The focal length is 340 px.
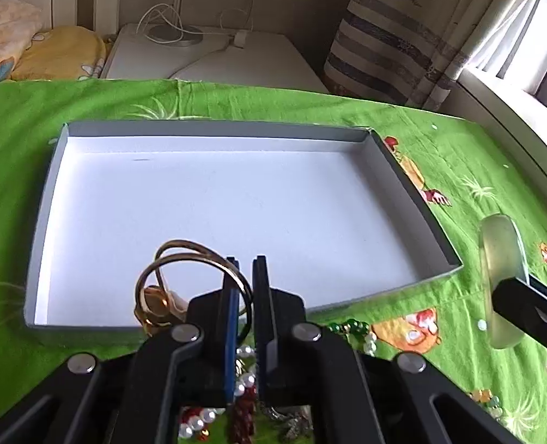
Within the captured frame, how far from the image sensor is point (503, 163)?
0.45 m

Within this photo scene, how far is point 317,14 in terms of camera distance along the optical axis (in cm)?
91.6

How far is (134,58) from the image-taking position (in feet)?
2.12

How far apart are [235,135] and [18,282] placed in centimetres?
20.8

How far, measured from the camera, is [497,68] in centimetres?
61.6

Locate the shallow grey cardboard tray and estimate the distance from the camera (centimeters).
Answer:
(414, 203), 27.8 centimeters

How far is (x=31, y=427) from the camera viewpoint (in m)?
0.05

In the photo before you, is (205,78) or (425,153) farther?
(205,78)

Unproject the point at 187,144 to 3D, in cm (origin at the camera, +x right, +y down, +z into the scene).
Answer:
(-7.2, -6.5, 26.9)

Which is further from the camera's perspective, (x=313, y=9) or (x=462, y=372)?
(x=313, y=9)

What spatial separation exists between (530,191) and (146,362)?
0.57 m

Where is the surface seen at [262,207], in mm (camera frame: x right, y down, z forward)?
(-9, -11, 258)

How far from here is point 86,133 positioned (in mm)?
231

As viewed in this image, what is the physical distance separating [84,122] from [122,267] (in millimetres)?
125

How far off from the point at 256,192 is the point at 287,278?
78mm

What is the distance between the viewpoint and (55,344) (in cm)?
14.7

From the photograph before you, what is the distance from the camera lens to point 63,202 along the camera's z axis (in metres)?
0.20
